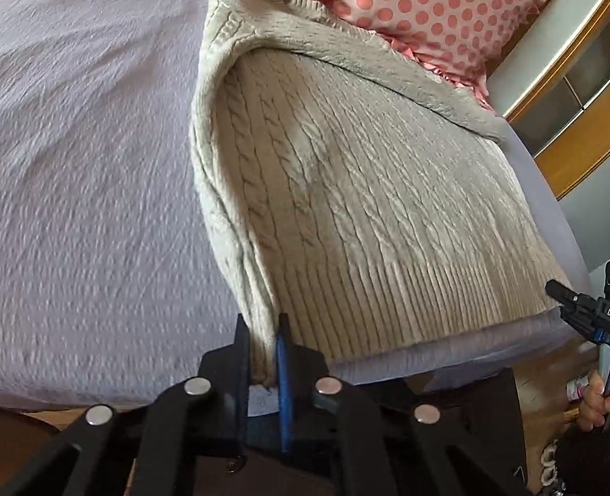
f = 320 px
From where this photo was taken, how far away is pixel (149, 358) in metres?
Answer:
about 0.109 m
From where this photo was taken, how far away is the lilac bed seen at (20, 157) in metres?
Answer:
about 0.113 m
From where this photo was taken, how far away is pixel (320, 9) in metres?
Answer:
about 0.395 m
From where this photo was taken, how far away is pixel (431, 102) in metres?
Answer:
about 0.371 m
From where this photo was taken, how far away is pixel (421, 21) in metres?
Answer:
about 0.452 m
From where this photo was taken, how far away is pixel (489, 191) in metres?
Answer:
about 0.336 m
What distance is pixel (278, 75) from the camera at in metres?
Answer:
about 0.246 m
Looking at this photo, what's the depth of pixel (338, 87) in metres?
Answer:
about 0.283 m
